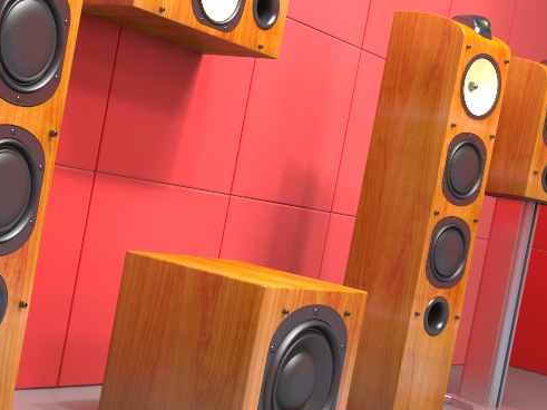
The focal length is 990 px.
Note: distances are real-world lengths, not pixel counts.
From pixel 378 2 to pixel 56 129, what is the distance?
1.83 metres

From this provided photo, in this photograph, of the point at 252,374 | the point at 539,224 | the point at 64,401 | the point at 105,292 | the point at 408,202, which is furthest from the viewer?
the point at 539,224

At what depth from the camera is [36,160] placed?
1.37m

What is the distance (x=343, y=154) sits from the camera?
303cm

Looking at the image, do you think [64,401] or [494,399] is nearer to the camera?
[64,401]

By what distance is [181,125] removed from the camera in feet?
7.92

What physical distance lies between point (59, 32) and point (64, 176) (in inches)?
31.3

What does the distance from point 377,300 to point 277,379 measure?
2.42ft

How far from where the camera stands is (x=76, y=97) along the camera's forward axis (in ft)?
6.98

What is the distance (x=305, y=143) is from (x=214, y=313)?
3.73 ft

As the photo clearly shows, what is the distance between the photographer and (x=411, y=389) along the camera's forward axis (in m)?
2.47

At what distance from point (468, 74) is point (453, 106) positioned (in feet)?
0.32

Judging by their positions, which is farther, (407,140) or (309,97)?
(309,97)

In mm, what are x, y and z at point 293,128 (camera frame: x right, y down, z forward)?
(55, -214, 2796)

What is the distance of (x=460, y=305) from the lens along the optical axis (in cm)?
256

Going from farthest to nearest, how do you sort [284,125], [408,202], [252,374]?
[284,125], [408,202], [252,374]

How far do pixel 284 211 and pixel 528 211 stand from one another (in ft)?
2.35

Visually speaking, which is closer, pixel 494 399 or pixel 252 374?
pixel 252 374

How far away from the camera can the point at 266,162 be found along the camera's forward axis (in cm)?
272

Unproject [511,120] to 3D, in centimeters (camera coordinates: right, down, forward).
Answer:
(69, -24, 293)

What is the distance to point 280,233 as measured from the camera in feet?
9.25

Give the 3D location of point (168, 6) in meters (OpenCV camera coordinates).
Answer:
(-0.21, -0.40, 1.99)

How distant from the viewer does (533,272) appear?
420 cm
